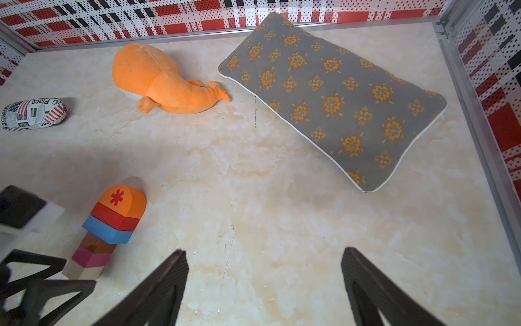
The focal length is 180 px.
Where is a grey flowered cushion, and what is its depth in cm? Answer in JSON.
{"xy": [362, 113], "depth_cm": 26.0}
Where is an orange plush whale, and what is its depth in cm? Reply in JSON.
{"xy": [145, 71], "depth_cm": 33.2}
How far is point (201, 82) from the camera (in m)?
0.409
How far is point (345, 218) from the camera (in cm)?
26.4
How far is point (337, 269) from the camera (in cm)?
24.3
